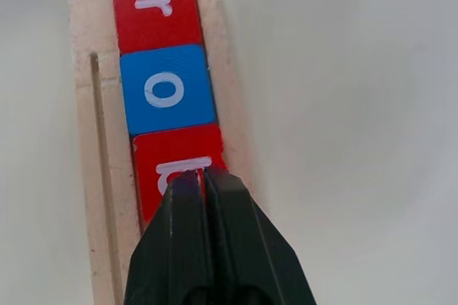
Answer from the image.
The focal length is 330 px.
Estimate the width of the blue square plastic-looking block seen at (166, 85): is it below 6 centimeters? Yes
To be placed on the red block seen at (157, 17), does the blue square plastic-looking block seen at (166, 85) have to go down or up in the frame? Up
